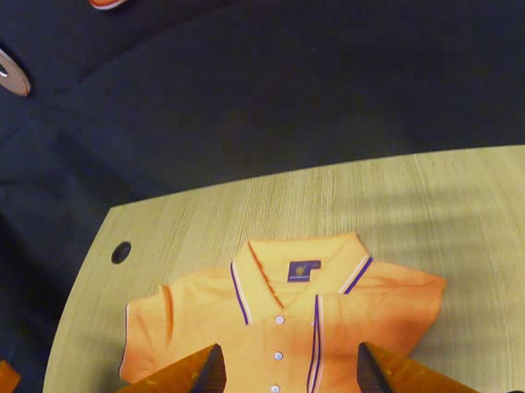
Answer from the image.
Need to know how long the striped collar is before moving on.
around 6.5 inches
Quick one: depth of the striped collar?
Roughly 14.6 inches.
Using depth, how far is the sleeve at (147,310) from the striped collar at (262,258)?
7.6 inches
